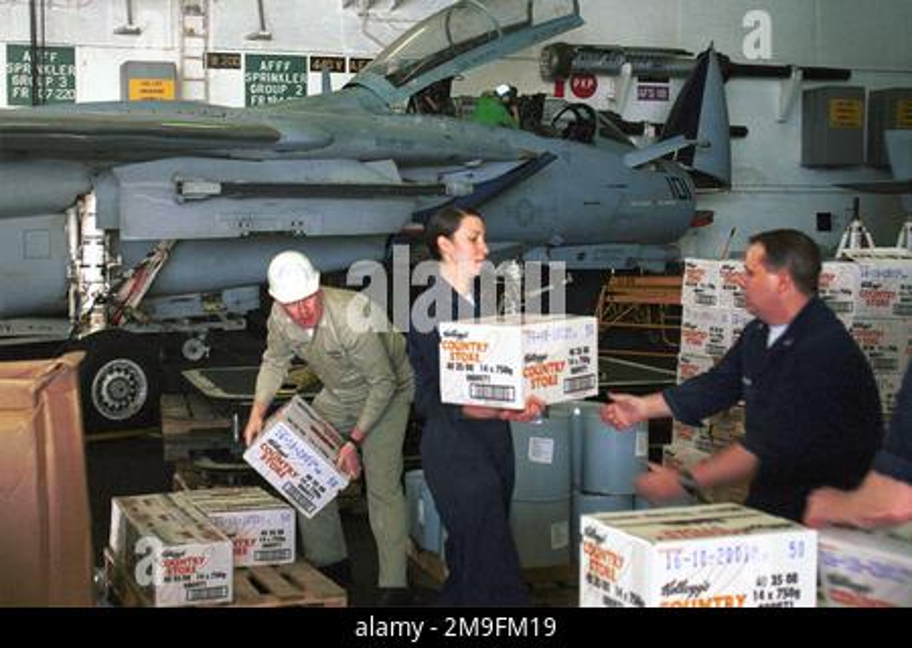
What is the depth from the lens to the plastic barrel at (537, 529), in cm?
500.4
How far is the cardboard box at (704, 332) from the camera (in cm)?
627.3
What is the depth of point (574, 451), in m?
5.21
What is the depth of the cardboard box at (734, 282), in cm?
617.4
